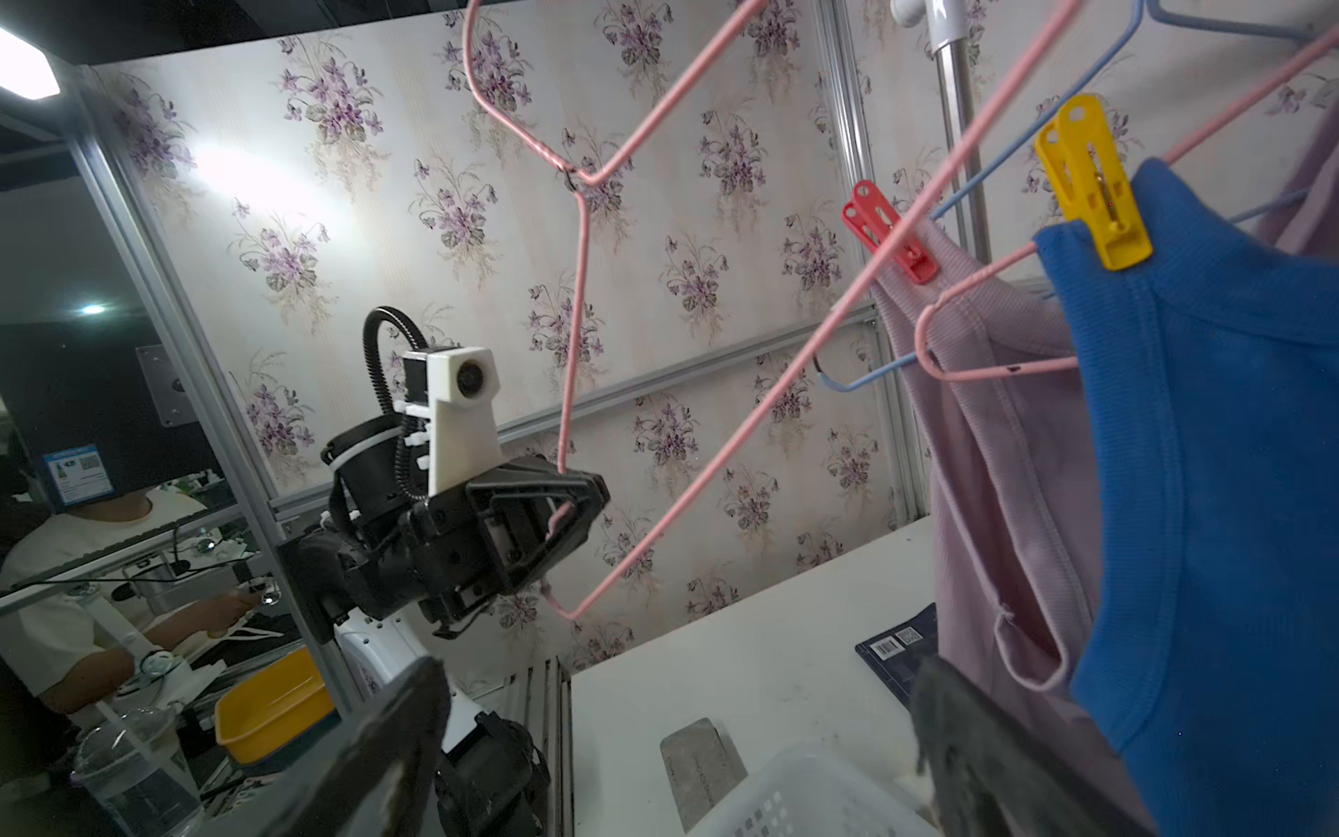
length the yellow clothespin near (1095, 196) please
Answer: 5.5 centimetres
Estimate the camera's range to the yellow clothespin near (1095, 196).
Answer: 16.0 centimetres
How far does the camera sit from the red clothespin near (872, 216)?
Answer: 23.0 centimetres
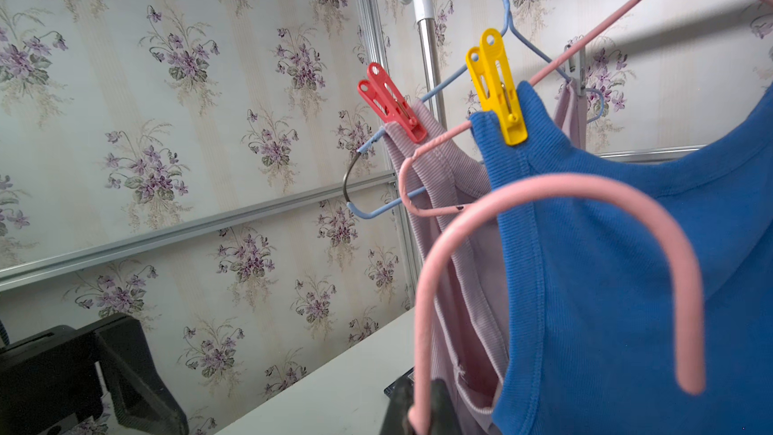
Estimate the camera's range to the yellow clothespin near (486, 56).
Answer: 16.1 centimetres
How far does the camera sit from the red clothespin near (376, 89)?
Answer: 20.4 centimetres
